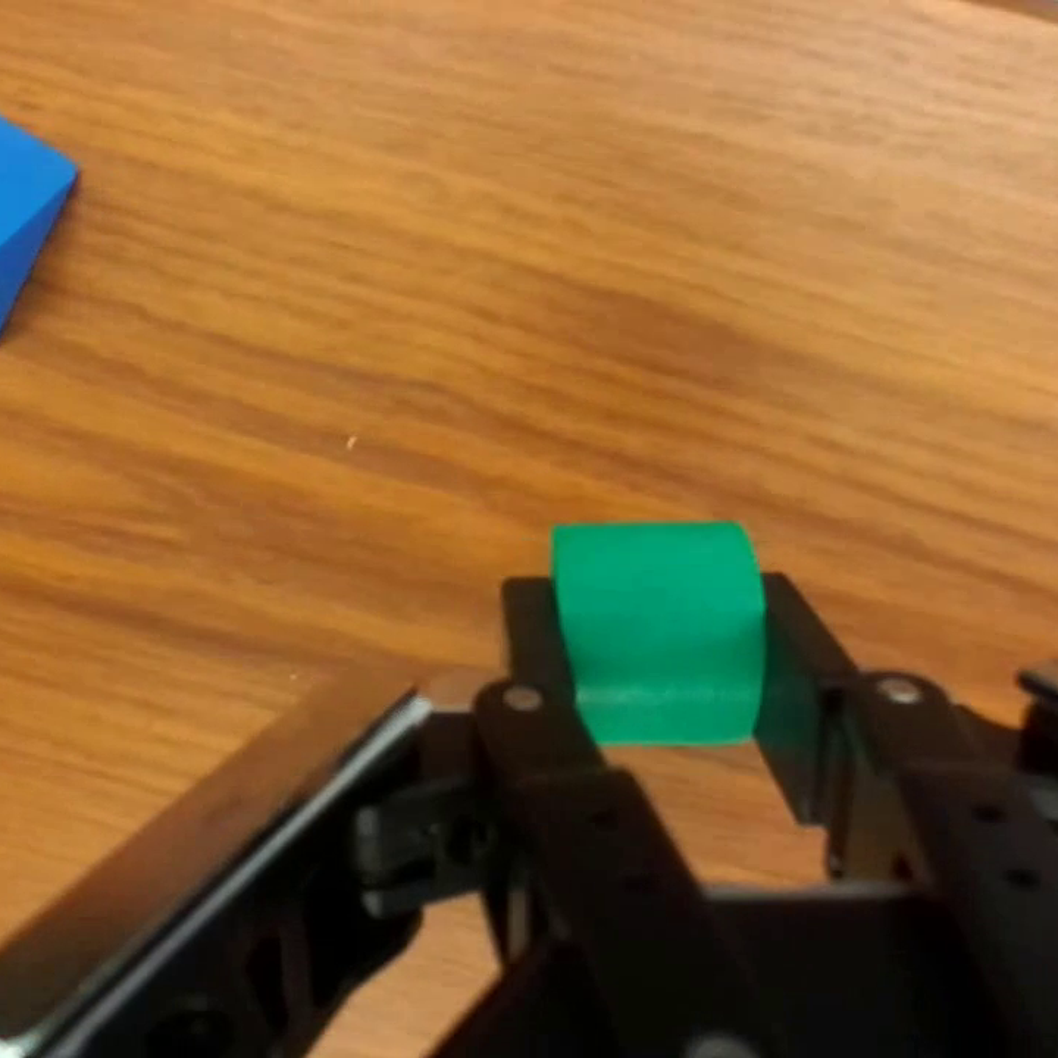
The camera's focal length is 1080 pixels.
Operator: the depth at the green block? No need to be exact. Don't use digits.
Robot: Six inches
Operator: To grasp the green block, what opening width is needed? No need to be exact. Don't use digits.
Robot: One inch
